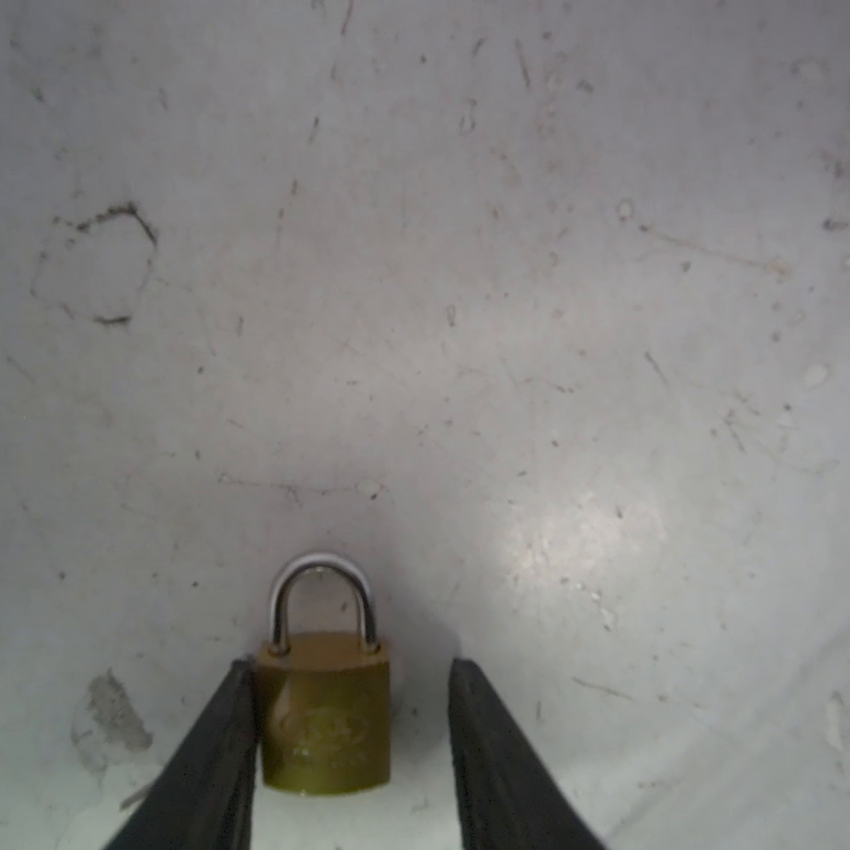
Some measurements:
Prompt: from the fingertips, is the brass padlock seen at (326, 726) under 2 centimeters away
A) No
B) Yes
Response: B

